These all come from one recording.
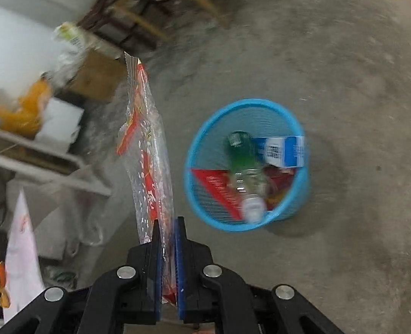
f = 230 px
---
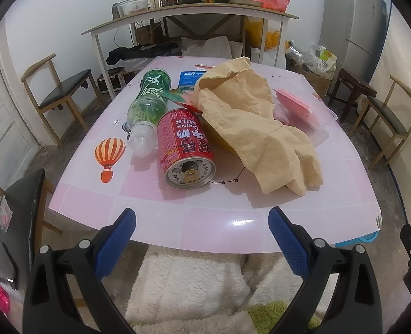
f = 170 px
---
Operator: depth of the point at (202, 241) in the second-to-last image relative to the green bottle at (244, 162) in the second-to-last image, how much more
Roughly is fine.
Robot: 233 millimetres farther.
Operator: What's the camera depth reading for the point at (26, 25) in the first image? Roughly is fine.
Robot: 1307 millimetres or so.
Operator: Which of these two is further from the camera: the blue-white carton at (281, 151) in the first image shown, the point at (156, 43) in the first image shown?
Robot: The point at (156, 43) in the first image shown is more distant.
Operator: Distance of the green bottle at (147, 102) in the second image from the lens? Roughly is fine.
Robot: I'd say 227 millimetres.
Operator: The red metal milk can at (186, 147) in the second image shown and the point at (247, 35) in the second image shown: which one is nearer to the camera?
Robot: The red metal milk can at (186, 147) in the second image shown, by the look of it.
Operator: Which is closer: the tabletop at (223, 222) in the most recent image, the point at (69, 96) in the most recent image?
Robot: The tabletop at (223, 222) in the most recent image, by the look of it.
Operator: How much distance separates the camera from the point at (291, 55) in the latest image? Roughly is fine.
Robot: Approximately 1239 millimetres.
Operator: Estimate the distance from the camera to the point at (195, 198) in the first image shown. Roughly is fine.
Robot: Approximately 460 millimetres.
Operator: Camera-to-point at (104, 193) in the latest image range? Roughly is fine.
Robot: About 200 millimetres.
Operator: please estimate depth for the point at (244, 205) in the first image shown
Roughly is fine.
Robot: The point at (244, 205) in the first image shown sits about 364 millimetres away.
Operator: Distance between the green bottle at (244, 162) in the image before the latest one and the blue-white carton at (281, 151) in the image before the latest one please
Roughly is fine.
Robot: It comes to 109 millimetres.
